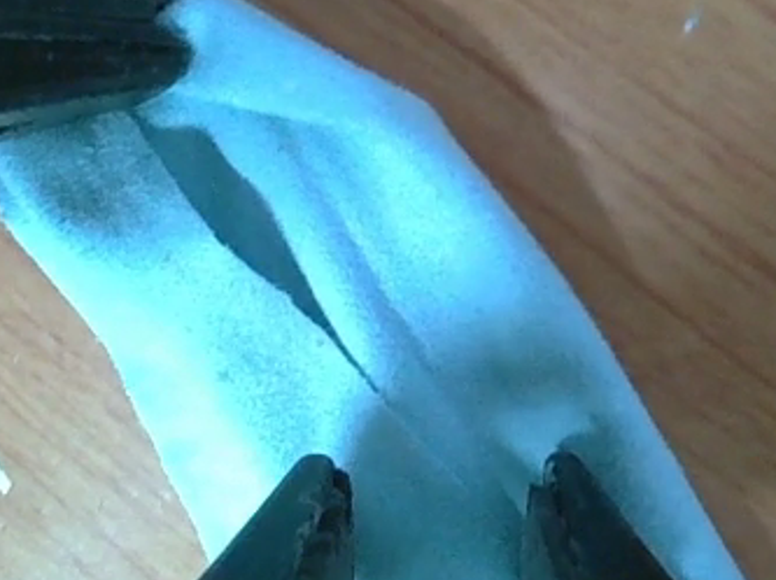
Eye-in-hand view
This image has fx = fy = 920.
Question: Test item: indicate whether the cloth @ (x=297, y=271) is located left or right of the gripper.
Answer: left

